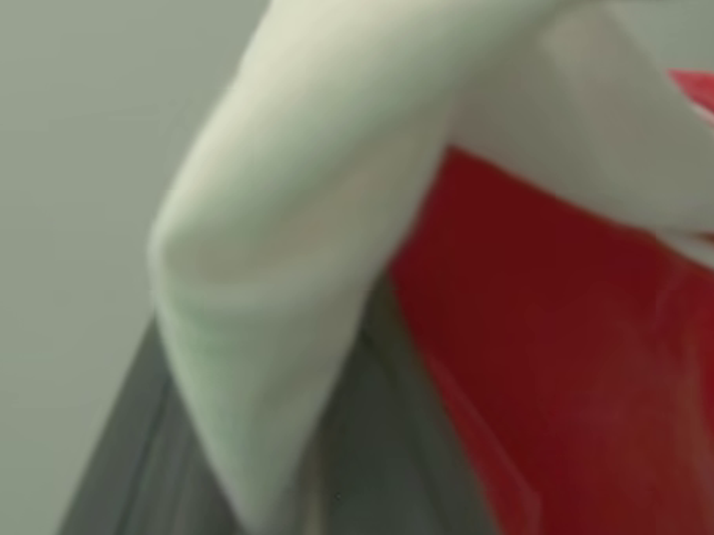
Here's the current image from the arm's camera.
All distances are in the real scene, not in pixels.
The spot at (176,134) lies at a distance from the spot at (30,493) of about 25.9 centimeters.
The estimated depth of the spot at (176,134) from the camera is 54.7 centimeters.
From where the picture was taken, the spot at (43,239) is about 49.8 centimeters away.
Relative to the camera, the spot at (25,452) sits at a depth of 49.1 centimeters.
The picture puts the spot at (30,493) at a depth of 49.4 centimeters.
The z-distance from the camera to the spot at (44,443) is 49.8 centimeters.
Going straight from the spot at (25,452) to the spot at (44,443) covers 1.3 centimeters.
